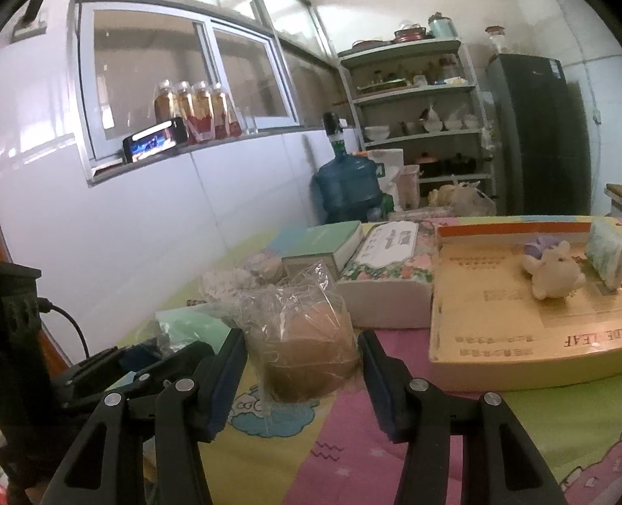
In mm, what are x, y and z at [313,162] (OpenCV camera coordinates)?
(10, -399, 1091)

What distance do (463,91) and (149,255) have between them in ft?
7.297

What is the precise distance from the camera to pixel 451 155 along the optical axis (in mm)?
1779

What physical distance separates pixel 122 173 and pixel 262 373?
47.3cm

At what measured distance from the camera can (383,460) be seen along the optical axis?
112 millimetres

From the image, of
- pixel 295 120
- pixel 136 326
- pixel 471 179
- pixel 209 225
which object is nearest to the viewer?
pixel 136 326

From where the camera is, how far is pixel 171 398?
0.062 meters

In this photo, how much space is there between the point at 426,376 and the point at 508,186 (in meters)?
2.133

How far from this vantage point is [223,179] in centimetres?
61.7

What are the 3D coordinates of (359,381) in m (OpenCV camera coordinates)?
(0.021, 0.055, 0.100)

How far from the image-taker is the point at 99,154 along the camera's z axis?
372 millimetres

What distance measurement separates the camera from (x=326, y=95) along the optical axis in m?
1.753

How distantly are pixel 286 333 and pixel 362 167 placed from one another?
0.975m

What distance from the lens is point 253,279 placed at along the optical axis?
293 millimetres

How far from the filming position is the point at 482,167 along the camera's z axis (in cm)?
157.6

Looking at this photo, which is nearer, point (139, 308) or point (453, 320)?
point (453, 320)

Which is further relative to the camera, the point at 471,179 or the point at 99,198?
the point at 471,179

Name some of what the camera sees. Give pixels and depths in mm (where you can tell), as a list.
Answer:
- tray [531,358]
- bagged brown sponge [310,349]: 94 mm
